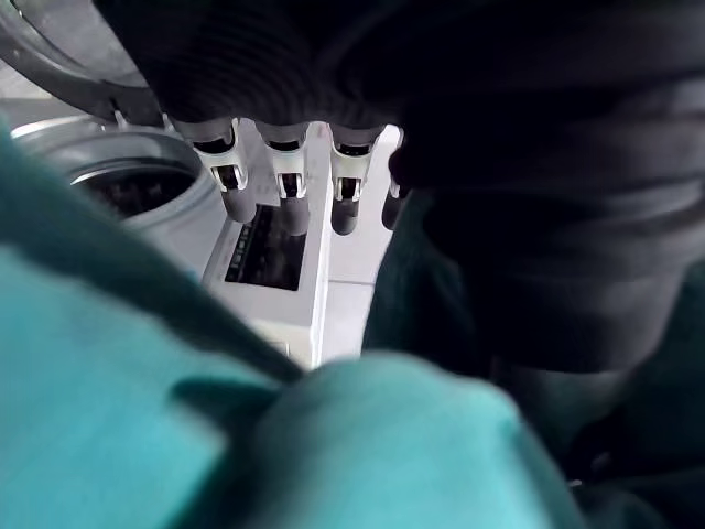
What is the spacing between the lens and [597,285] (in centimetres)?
6.3

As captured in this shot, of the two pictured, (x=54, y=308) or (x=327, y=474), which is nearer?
(x=54, y=308)

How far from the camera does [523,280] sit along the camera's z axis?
0.067 meters

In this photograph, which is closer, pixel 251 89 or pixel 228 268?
pixel 251 89

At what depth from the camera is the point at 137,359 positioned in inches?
2.04

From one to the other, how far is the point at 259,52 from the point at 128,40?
0.027 m

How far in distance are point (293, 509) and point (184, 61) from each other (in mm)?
98

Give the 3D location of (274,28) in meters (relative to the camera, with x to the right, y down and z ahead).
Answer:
(-0.014, -0.042, 0.056)

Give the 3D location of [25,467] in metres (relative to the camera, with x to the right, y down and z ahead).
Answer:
(-0.054, 0.031, 0.053)

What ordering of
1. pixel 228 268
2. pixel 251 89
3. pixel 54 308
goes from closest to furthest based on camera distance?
1. pixel 54 308
2. pixel 251 89
3. pixel 228 268

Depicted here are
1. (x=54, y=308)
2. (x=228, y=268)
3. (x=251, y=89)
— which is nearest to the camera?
(x=54, y=308)

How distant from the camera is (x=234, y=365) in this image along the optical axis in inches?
2.32

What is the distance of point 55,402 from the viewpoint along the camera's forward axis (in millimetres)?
61

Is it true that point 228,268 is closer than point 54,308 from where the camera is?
No

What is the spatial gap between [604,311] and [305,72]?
0.075m

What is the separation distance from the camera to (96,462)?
0.079 m

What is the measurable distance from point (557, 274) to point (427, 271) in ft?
0.120

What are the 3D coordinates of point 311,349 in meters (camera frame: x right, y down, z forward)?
(-0.065, 0.099, 0.442)

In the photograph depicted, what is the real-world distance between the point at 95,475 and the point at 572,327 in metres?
0.111

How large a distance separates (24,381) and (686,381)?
0.161m

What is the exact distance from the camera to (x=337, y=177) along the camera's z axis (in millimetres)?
165

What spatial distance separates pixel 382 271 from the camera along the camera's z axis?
11.9 centimetres

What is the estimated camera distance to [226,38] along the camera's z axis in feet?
0.199
